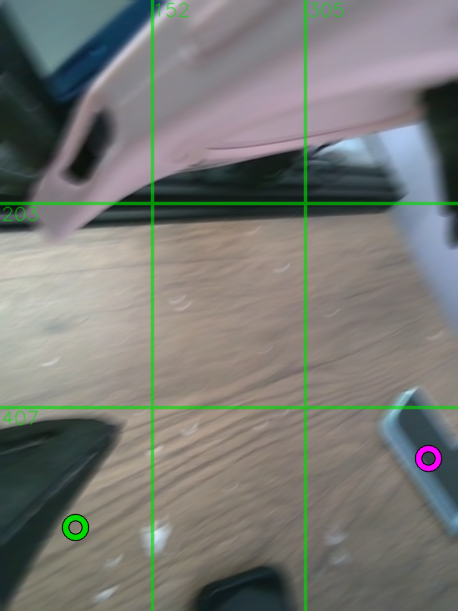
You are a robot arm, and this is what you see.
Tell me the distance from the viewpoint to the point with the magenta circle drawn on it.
Roughly 40 cm from the viewpoint.
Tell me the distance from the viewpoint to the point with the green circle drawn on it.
I'd estimate 24 cm.
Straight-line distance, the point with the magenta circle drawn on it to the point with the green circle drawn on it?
36 cm or so.
